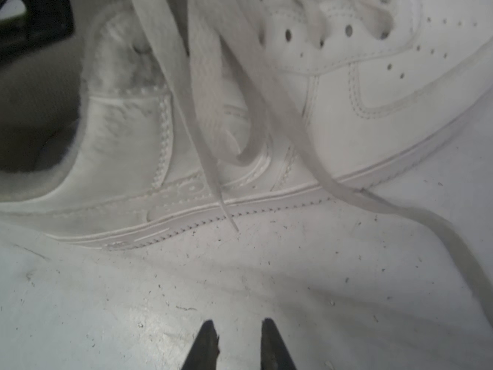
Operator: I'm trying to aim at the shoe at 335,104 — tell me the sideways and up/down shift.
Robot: 1.5 inches right, 2.8 inches up
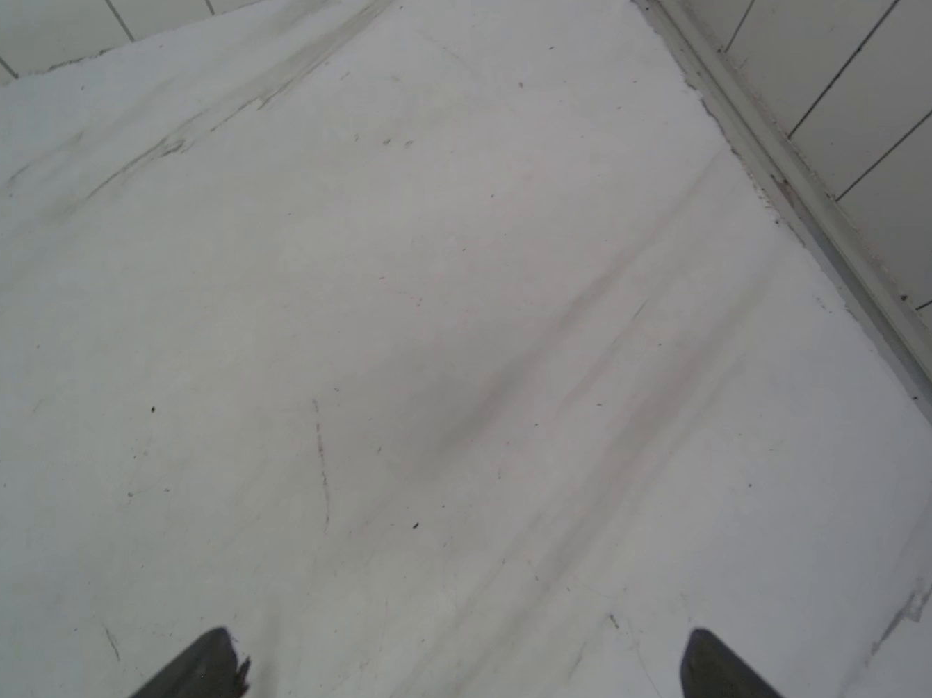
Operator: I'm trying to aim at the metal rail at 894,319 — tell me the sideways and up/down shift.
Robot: 9.7 inches right, 0.1 inches up
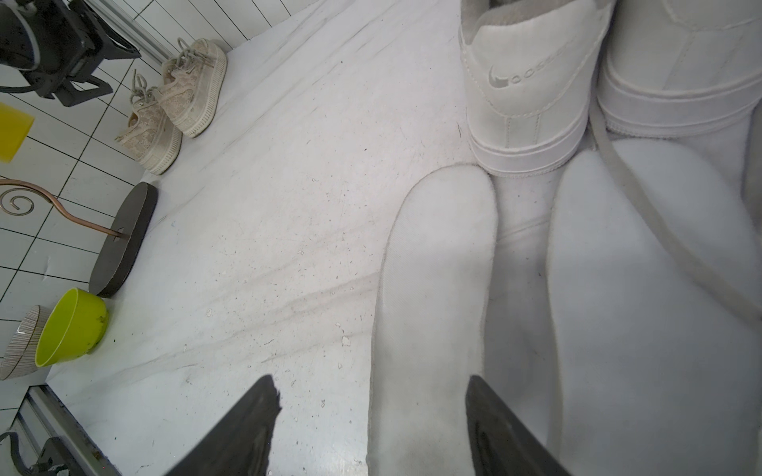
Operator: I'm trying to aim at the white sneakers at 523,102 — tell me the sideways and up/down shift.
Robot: 3.1 inches right, 3.3 inches up
